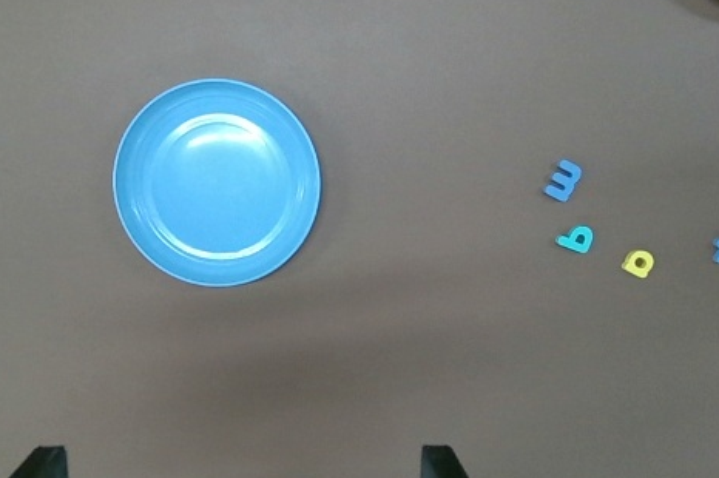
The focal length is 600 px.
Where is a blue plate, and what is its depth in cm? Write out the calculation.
Location: (215, 181)
Opposite edges: (171, 90), (263, 275)
Size in the image = sqrt((263 - 171)^2 + (275 - 90)^2) = 207 px
Physical size: about 19.7 cm
Distance from the camera = focal length * physical size / size in the image = 600 * 19.7 / 207 = 57.1 cm
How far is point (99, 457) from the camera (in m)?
0.633
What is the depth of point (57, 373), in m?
0.622
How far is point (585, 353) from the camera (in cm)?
60.3
